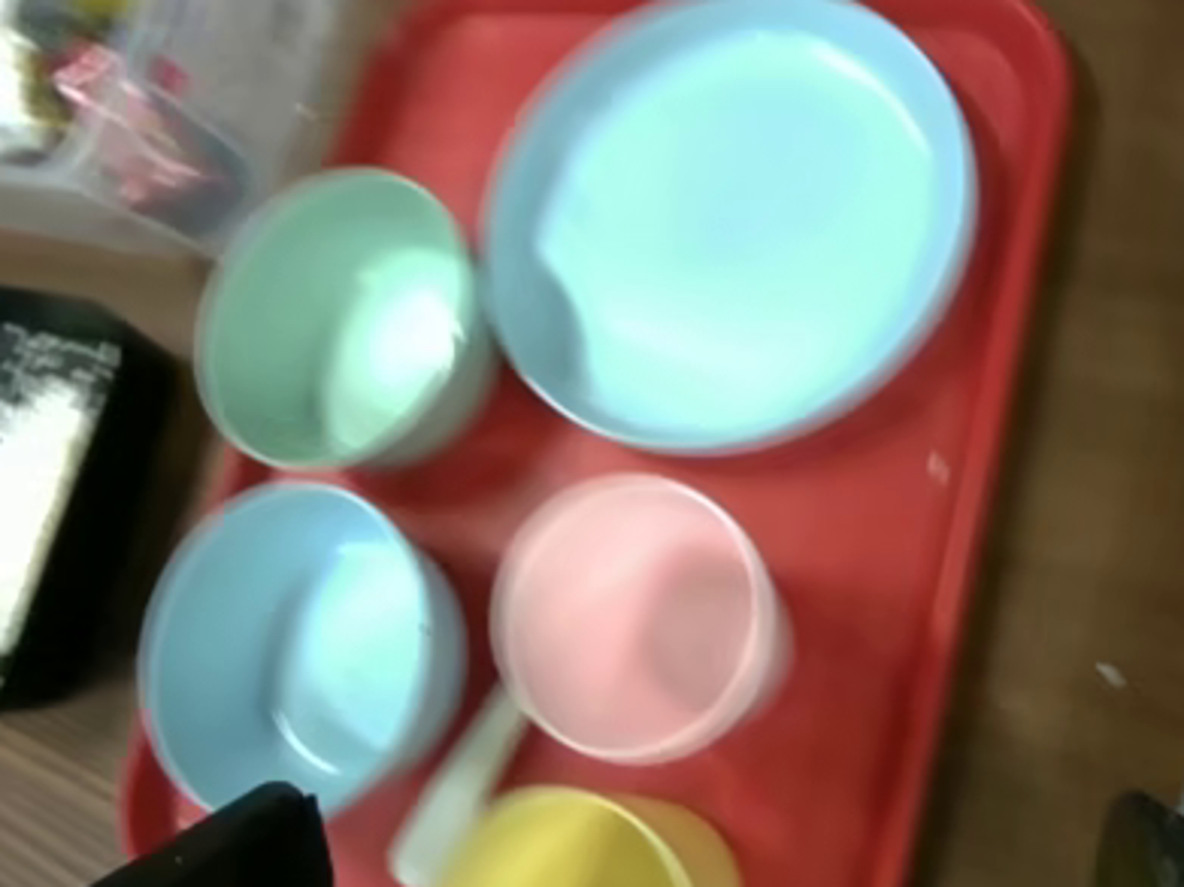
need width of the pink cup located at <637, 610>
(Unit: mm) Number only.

77

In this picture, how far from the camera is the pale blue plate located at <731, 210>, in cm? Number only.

37.8

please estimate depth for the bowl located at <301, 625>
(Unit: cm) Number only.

39.0

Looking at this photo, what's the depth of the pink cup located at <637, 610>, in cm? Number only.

27.0

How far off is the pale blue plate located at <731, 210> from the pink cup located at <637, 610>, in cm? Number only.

17.8

